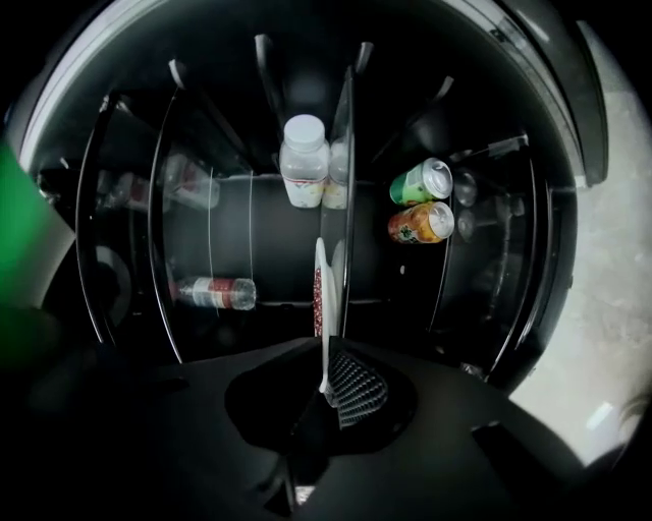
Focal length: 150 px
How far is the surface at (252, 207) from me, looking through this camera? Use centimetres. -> 29.2 cm
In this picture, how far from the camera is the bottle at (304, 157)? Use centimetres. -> 15.1 cm
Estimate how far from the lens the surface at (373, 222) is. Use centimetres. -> 33.0 cm
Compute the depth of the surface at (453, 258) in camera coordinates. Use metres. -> 0.214 m
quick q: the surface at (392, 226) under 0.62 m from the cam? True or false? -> True
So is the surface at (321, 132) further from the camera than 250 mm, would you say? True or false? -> False
